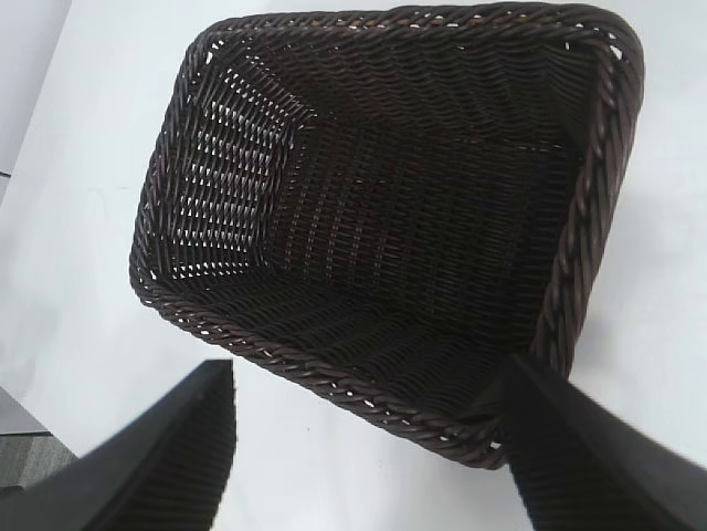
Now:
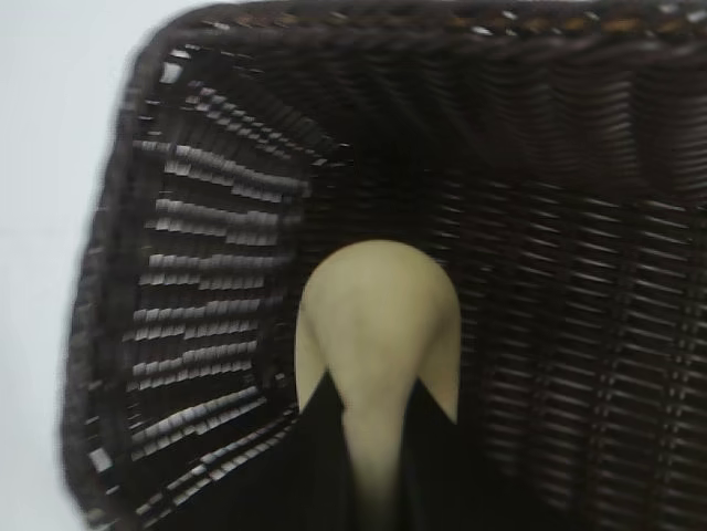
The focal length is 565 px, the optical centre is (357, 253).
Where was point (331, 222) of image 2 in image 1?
[304, 162]
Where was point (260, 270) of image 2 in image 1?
[256, 189]
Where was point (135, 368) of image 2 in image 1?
[178, 231]
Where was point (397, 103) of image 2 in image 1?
[329, 73]
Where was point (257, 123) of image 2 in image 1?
[258, 93]
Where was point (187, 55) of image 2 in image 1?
[217, 47]
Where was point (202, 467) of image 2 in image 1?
[211, 288]
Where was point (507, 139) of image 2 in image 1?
[389, 94]
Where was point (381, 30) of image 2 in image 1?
[311, 27]
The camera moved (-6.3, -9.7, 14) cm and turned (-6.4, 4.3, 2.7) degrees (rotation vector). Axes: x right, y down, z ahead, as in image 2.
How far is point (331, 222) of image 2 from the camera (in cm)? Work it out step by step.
Match in image 1: (304, 162)
Lens distortion: small
Without the rotation = (304, 162) rotated by (6.4, -4.3, -2.7) degrees = (253, 98)
Parallax in y = 98 − 222 = -124 px
Pixels from centre = 98 − 253 = -155 px
Depth = (focal length × move down − pixels from centre × move ahead) / parallax = (565 × (-9.7) − (-155) × 14) / (-124) = (-5480.5 − (-2170)) / (-124) = -3310.5 / (-124) = 26.7 cm
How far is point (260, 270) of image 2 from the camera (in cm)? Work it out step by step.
Match in image 1: (256, 189)
Lens distortion: small
Without the rotation = (256, 189) rotated by (6.4, -4.3, -2.7) degrees = (205, 128)
Parallax in y = 128 − 270 = -142 px
Pixels from centre = 128 − 253 = -125 px
Depth = (focal length × move down − pixels from centre × move ahead) / parallax = (565 × (-9.7) − (-125) × 14) / (-142) = (-5480.5 − (-1750)) / (-142) = -3730.5 / (-142) = 26.3 cm
